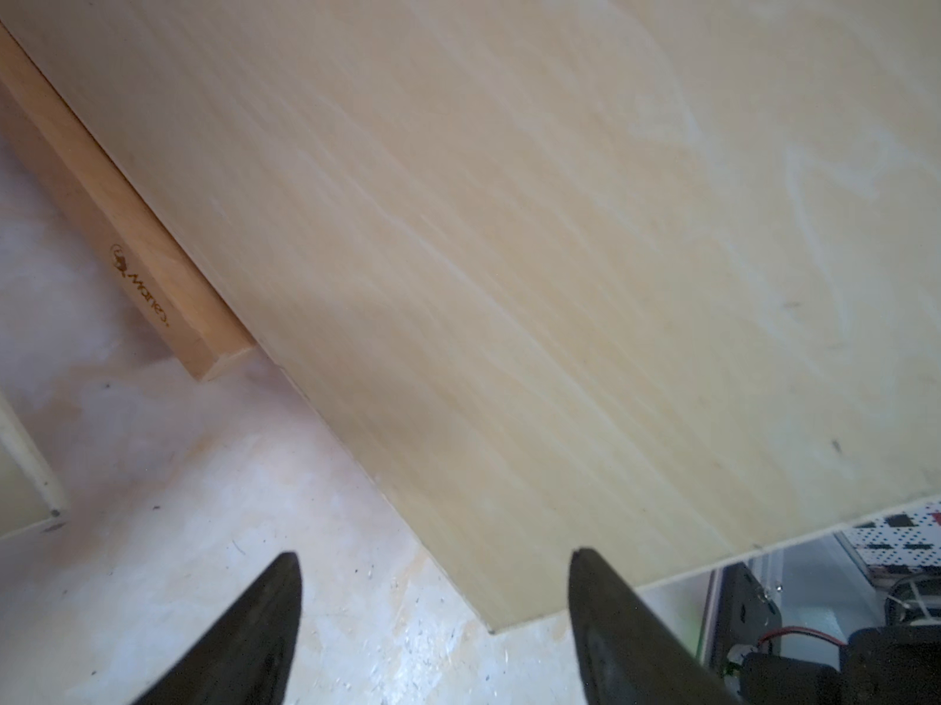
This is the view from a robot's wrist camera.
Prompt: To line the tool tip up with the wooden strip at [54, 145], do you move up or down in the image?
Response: up

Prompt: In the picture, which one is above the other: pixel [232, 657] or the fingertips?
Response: the fingertips

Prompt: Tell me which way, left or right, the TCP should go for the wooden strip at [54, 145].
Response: left

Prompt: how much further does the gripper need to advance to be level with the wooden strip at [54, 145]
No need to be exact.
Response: roughly 5 in

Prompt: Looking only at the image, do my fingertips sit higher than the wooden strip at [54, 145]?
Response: no

